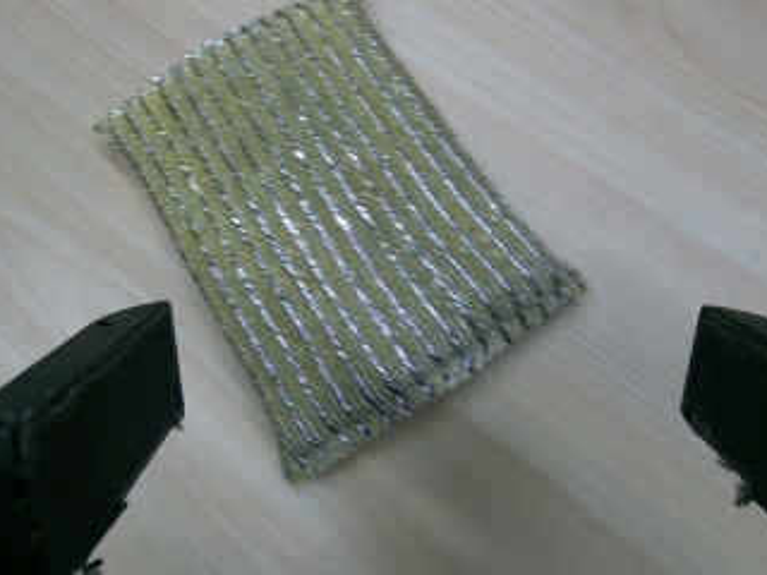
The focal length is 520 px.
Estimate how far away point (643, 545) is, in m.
0.136
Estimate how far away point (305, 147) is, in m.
0.163
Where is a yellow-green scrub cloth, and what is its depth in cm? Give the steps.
Pixel: (377, 276)
Edges: (207, 296), (452, 136)
Apparent span = sqrt((452 - 207)^2 + (296 - 136)^2) = 293 px
Real span ≈ 8.9 cm
Distance = focal length * real span / apparent span = 520 * 8.9 / 293 = 15.8 cm
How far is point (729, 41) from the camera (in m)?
0.168
